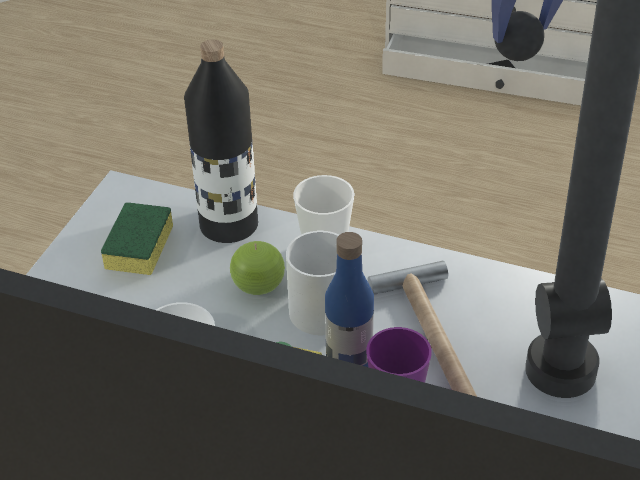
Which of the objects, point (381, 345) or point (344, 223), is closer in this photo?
point (381, 345)

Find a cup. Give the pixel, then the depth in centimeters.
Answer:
(324, 201), 161.0 centimeters

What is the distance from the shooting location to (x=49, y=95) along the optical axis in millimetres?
3503

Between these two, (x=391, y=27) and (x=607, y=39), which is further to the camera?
(x=391, y=27)

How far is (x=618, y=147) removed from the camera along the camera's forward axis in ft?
3.880

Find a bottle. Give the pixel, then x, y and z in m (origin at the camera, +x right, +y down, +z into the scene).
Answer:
[349,304], at (0.035, 0.077, 1.333)

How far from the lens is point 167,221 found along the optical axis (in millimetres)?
1636

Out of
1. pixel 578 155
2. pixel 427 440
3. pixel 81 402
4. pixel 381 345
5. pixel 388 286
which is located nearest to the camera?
pixel 427 440

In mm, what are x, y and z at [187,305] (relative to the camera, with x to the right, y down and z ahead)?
(-178, 88, 1500)

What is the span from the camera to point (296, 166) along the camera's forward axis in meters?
3.218

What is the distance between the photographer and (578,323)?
1335 millimetres

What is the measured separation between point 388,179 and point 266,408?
2.472 meters

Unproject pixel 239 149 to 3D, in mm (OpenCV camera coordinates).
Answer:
(-111, -124, 1537)

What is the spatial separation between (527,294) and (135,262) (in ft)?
1.809

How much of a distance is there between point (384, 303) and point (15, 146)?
2060 mm

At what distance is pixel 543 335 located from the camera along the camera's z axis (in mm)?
1369

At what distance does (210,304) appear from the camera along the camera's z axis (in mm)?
1548

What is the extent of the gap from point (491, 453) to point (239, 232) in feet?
3.271

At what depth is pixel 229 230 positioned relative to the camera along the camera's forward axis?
5.328ft
